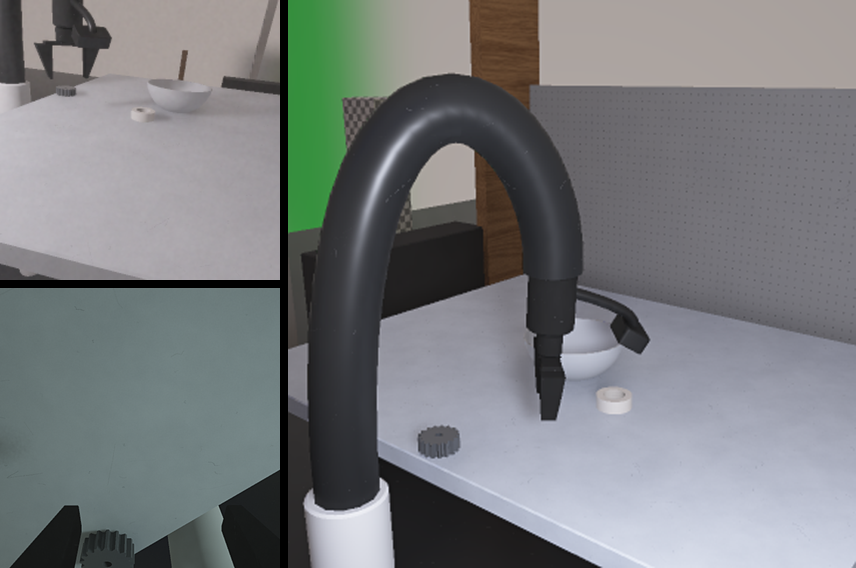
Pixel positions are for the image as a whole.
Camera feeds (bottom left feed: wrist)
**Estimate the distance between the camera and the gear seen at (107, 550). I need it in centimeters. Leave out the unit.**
21.8

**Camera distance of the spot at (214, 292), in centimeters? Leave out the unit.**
12.8

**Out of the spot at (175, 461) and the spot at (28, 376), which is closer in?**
spot at (28, 376)

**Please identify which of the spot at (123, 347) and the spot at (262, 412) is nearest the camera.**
spot at (123, 347)

